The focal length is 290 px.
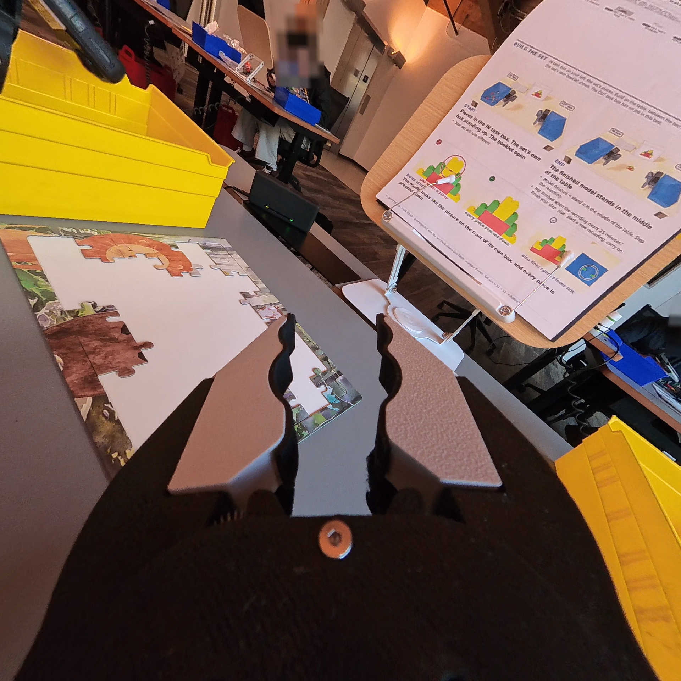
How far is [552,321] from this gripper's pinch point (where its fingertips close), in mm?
290

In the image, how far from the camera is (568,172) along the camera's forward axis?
0.318 metres

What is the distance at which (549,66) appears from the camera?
325 millimetres

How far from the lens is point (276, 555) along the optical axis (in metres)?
0.048

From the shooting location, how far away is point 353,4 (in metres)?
4.522

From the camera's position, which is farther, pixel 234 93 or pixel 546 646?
pixel 234 93

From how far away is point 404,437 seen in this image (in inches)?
2.86

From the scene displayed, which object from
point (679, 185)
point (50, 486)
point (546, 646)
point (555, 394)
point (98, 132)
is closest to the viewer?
point (546, 646)

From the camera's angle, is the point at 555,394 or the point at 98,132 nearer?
the point at 98,132

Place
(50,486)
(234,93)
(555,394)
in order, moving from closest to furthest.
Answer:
(50,486) < (555,394) < (234,93)

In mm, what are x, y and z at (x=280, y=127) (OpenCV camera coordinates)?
(-505, -1791, 2398)

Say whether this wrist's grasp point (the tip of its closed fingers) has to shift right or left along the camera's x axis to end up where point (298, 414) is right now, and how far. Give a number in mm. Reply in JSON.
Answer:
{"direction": "left", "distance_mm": 37}

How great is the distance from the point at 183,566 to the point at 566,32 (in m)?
0.552

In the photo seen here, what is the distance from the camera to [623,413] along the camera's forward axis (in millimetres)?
1304

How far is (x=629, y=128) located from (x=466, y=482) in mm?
440

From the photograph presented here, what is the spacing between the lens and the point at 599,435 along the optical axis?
37.4 cm

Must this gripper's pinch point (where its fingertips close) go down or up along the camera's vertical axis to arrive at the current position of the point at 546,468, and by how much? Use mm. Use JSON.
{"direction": "down", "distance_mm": 43}

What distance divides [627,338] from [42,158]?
2.672m

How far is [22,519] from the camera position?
138mm

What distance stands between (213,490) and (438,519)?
47mm

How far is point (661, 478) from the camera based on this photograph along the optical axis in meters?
0.367

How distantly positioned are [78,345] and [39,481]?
0.316ft

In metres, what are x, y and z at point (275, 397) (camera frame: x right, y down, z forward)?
(-0.019, 0.017, 0.085)

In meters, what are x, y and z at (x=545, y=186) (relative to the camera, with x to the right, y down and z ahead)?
(0.234, -0.176, 0.326)

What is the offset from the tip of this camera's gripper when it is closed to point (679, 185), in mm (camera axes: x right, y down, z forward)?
(337, -140, 130)

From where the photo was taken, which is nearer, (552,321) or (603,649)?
(603,649)

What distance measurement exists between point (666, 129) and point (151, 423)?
0.538m
